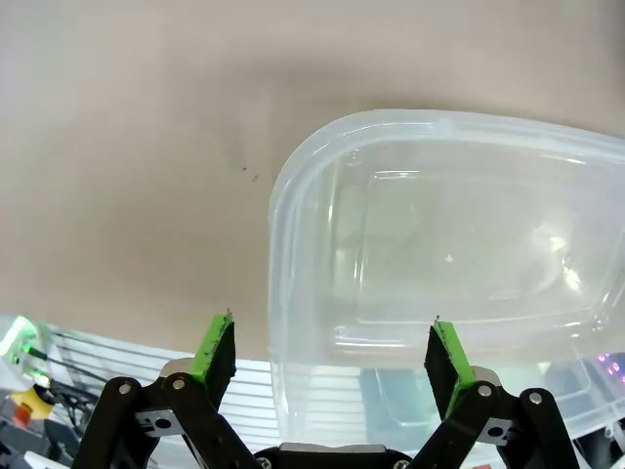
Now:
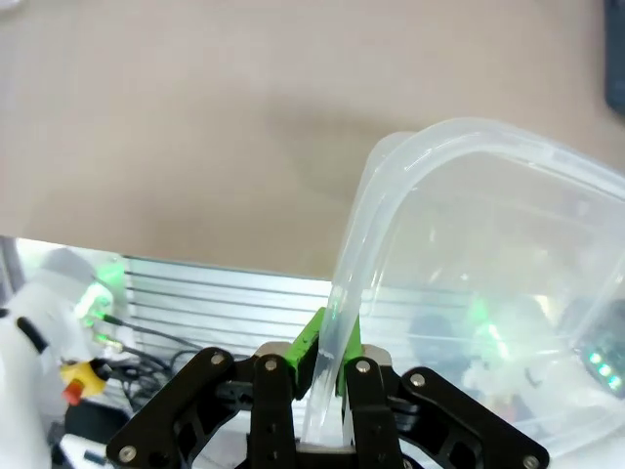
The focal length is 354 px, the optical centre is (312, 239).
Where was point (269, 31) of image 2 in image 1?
[64, 38]
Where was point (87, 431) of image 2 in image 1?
[43, 450]
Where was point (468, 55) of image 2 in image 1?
[381, 15]
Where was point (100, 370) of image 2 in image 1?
[44, 396]
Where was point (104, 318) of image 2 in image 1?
[30, 351]
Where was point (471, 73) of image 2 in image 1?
[389, 48]
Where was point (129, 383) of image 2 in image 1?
[73, 409]
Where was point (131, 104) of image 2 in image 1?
out of view
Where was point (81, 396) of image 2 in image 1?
[30, 418]
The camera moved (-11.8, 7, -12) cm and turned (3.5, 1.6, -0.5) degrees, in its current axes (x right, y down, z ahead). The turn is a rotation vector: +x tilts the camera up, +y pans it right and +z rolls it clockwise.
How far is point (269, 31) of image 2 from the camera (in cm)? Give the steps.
In image 1: (64, 38)
Lens distortion: too large to triangulate
Depth by eye: about 27.7 cm
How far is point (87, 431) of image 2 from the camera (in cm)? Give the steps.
In image 1: (43, 450)
Lens distortion: too large to triangulate
Depth by eye: about 59.9 cm
